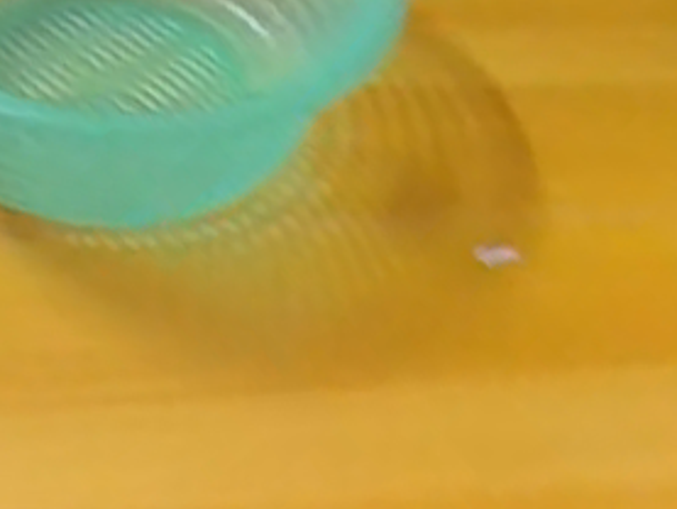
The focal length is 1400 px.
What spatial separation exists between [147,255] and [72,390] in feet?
0.22

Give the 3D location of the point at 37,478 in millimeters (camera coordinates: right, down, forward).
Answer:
(-113, 84, 521)

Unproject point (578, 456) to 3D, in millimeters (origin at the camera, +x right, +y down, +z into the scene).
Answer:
(87, 74, 534)

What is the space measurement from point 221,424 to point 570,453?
13.0 centimetres

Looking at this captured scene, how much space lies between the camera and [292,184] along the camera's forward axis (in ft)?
1.99

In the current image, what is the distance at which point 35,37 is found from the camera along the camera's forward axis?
62.9 cm

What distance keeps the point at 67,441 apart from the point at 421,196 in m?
0.20

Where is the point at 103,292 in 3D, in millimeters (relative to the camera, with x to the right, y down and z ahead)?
(-97, 16, 571)

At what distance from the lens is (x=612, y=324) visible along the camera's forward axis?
618 millimetres

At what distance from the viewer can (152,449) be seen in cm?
53.4

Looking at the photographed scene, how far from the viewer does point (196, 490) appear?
20.62 inches

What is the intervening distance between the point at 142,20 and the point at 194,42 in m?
0.04

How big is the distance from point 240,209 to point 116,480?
132 mm

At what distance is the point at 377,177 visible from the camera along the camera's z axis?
24.85 inches

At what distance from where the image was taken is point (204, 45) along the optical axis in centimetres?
64.8

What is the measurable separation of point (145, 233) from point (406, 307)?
0.380ft

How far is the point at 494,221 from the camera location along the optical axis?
619mm

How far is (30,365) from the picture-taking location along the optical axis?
55.1cm
